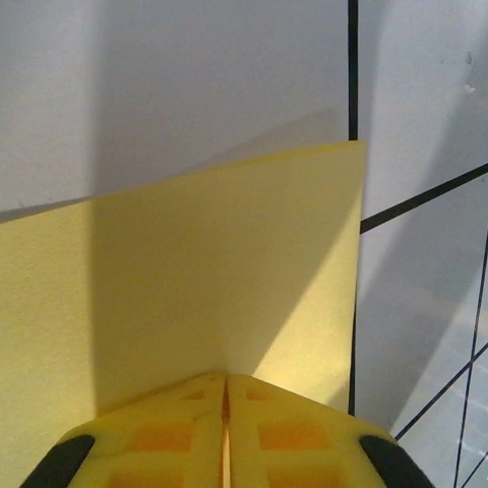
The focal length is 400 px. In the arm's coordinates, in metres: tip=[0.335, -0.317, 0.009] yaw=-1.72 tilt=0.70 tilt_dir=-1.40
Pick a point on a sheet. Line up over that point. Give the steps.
Sheet: pixel (147, 275)
Going straight down, the gripper lands at: (222, 392)
Offset right in the image ≈ -0.018 m
Offset up in the image ≈ 0.033 m
Image right, in the arm's axes = (cos(yaw), sin(yaw)) = (cos(-1.72), sin(-1.72)) = (-0.149, -0.989)
Image up, in the arm's axes = (-sin(yaw), cos(yaw)) = (0.989, -0.149)
Move = offset right · image right + offset up · image up = -0.018 · (-0.149, -0.989) + 0.033 · (0.989, -0.149) = (0.035, 0.013) m
New position = tip + move = (0.335, -0.317) + (0.035, 0.013) = (0.370, -0.304) m
Distance to move = √(0.035² + 0.013²) = 0.037 m
Lined up to begin with (within 0.02 m)? 0.037 ≥ 0.02, so no
